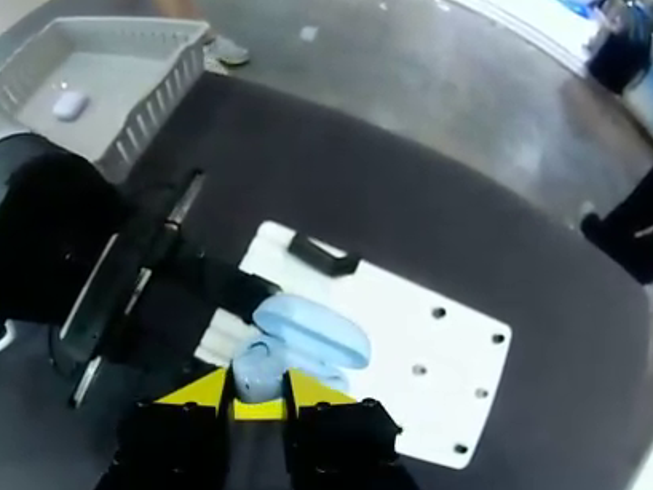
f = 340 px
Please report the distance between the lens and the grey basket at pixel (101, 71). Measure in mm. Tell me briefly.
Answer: The camera sees the grey basket at pixel (101, 71) at a depth of 387 mm.
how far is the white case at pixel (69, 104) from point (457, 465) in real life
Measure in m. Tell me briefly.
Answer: The white case at pixel (69, 104) lies at a distance from point (457, 465) of about 0.646 m.
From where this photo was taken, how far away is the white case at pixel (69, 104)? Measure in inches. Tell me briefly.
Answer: The distance from the camera to the white case at pixel (69, 104) is 13.4 in.
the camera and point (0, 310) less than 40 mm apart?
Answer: no
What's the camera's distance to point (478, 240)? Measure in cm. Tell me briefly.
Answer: The camera is separated from point (478, 240) by 36.3 cm.
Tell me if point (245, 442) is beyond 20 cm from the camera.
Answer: yes
